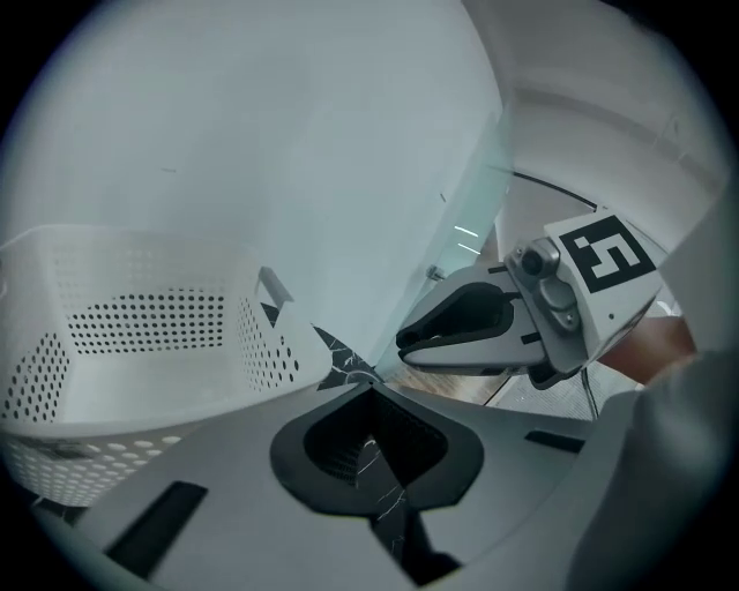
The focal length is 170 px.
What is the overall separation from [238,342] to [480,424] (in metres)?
0.32

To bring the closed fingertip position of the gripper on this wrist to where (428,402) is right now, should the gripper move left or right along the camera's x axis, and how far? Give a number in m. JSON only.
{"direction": "right", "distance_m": 0.022}

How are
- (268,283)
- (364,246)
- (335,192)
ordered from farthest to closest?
(364,246), (335,192), (268,283)

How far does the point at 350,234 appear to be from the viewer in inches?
24.48

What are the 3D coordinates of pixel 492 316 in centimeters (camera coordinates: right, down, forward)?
(11.7, 2.0, 14.5)

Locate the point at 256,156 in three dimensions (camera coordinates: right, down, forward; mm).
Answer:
(-278, -345, 316)

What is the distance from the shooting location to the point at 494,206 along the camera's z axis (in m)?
1.24

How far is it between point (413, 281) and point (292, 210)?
786 millimetres

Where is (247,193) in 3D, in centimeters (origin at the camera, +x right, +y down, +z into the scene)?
(-30.9, -26.0, 35.0)

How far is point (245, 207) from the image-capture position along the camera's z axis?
36.4 cm

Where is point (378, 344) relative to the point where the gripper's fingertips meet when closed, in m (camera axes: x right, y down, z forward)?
(0.050, 0.279, 1.040)

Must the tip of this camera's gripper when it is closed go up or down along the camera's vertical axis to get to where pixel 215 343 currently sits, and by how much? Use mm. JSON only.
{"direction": "down", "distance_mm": 34}

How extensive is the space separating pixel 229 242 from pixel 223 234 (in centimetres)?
23.9

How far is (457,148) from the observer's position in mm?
717

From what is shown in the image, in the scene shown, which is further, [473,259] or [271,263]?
[473,259]

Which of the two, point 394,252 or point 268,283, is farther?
point 394,252

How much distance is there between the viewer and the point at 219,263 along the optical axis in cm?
21.2

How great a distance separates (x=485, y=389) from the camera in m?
1.72

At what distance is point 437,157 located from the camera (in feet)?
2.21

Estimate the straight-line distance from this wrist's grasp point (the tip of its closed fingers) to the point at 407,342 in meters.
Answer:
0.04

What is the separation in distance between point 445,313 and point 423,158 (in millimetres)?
810

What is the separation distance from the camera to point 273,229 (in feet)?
1.44

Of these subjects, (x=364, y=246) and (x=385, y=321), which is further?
(x=385, y=321)

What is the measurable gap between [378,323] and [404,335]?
2.960 ft

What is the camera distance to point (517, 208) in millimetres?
2031

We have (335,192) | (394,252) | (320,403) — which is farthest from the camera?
(394,252)

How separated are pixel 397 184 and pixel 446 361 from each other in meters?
0.72
